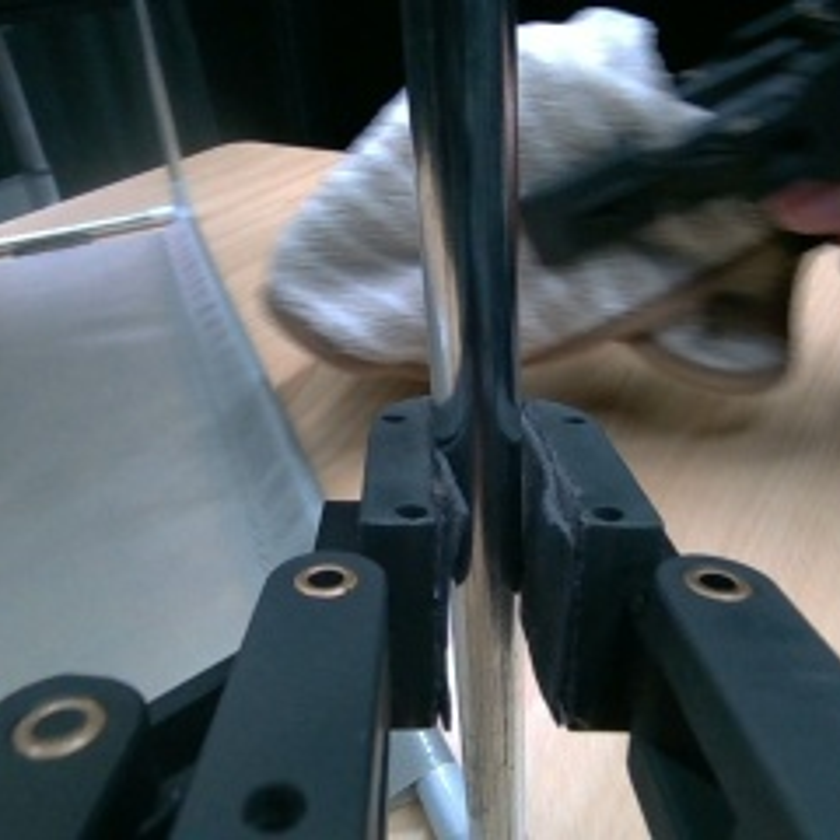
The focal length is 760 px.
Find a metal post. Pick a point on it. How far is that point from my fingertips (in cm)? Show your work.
Where the fingertips would meet: pixel (468, 472), depth ≈ 11.4 cm
Metal post: pixel (467, 187), depth ≈ 7.8 cm
Forward = object depth - fingertip depth = 7.8 - 11.4 = -3.6 cm
Right of the fingertips ≈ -0.3 cm
Down from the fingertips ≈ -3.1 cm
Straight-line distance = √(forward² + right² + down²) = √((-3.6)² + (-0.3)² + (-3.1)²) = 4.8 cm
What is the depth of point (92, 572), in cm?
23.9
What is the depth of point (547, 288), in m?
0.237
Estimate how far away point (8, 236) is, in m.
0.523
